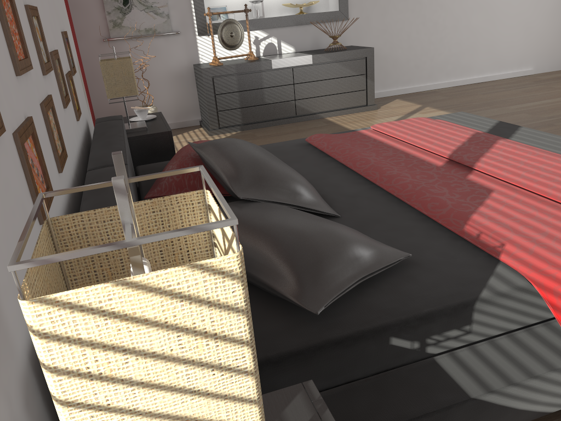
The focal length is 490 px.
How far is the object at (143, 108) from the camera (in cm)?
325.5
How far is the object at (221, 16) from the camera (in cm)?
481.7
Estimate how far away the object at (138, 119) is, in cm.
328.1
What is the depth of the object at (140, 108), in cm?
325.6
